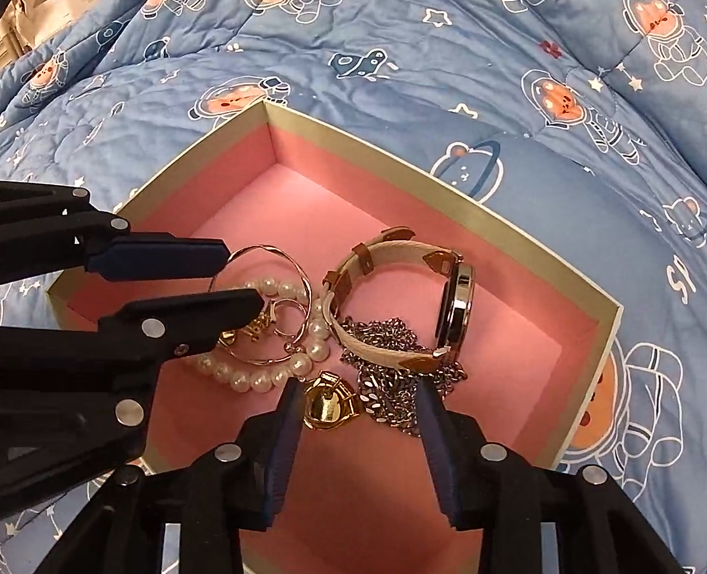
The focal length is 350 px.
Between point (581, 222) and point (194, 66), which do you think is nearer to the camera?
point (581, 222)

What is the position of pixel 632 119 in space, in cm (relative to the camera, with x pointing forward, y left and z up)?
(21.4, -25.1, 15.3)

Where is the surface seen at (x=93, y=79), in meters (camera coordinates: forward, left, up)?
(0.298, 0.336, 0.270)

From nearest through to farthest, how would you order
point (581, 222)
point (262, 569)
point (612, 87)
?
point (262, 569)
point (581, 222)
point (612, 87)

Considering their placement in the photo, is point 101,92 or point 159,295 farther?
point 101,92

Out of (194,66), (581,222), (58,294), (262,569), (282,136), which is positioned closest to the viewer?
(262,569)

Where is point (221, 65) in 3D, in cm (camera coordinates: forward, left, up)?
(26.7, 12.5, 21.0)

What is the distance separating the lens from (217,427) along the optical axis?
0.137m

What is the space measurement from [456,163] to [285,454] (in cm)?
17.0

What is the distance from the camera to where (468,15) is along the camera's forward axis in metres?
0.245

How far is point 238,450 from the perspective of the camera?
76mm

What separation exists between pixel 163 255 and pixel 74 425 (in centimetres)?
7.7

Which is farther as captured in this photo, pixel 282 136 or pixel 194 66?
pixel 194 66

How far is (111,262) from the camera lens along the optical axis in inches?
4.05

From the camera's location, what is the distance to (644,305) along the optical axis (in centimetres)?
13.5

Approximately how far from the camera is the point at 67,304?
126 millimetres

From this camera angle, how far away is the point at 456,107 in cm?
23.3

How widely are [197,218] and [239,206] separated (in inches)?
0.99

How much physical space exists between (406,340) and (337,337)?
3.3 centimetres

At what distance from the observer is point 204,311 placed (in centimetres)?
10.7

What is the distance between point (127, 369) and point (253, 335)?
0.081 metres

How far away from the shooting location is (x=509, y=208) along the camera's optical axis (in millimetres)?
164

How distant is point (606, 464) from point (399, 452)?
0.101 m
